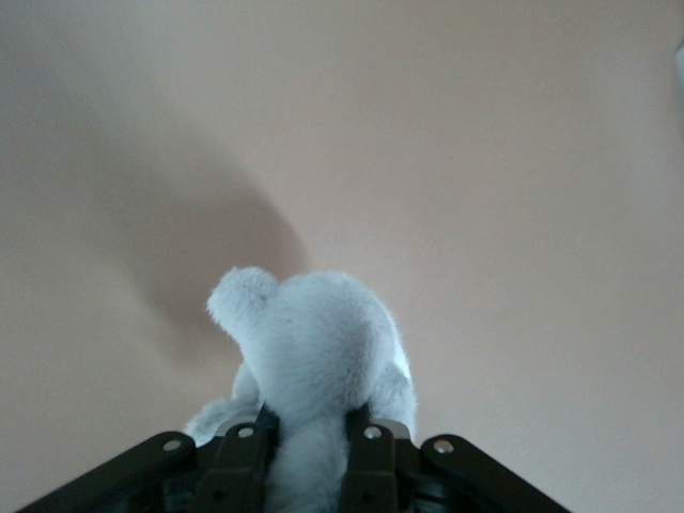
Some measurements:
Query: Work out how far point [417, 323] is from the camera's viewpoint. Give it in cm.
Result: It's about 27.3 cm away.
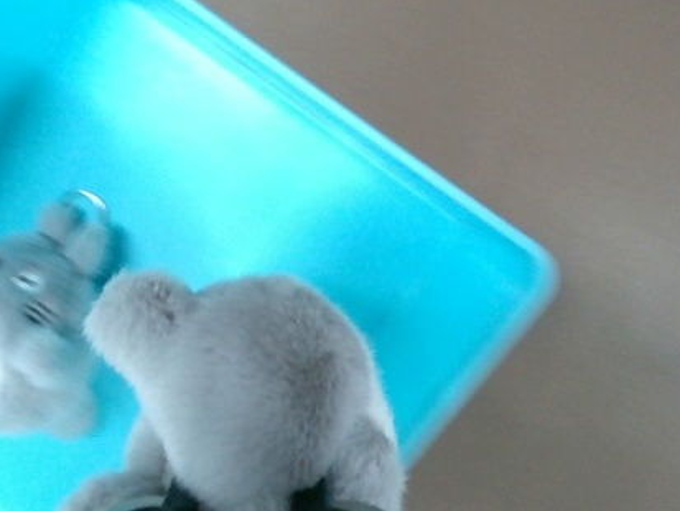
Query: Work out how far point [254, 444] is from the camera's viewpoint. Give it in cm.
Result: It's about 12.6 cm away.
